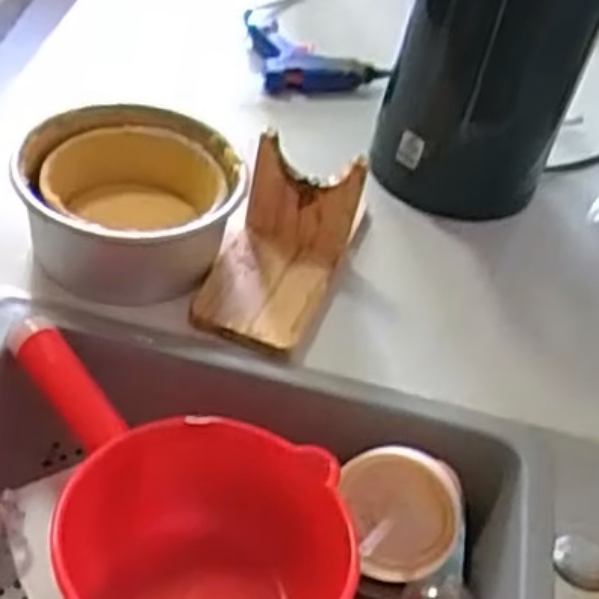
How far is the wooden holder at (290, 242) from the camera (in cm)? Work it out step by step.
Edges: (358, 158), (275, 355)
Physical size ≈ 15.1 cm
Size in the image = √((358 − 275)² + (355 − 158)²) = 214 px
Focal length ≈ 930 px
Depth = focal length × physical size / size in the image = 930 × 15.1 / 214 = 65.6 cm
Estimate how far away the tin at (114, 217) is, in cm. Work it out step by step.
Edges: (10, 181), (247, 181)
Physical size ≈ 17.5 cm
Size in the image = 247 − 10 = 237 px
Depth = focal length × physical size / size in the image = 930 × 17.5 / 237 = 68.7 cm
